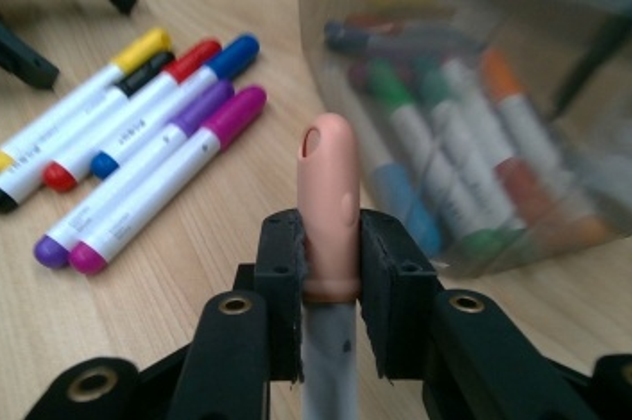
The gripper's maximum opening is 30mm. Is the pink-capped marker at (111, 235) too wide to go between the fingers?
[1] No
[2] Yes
[1]
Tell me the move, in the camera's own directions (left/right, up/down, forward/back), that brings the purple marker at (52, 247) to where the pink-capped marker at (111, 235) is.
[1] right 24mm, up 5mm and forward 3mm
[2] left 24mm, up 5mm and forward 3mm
[1]
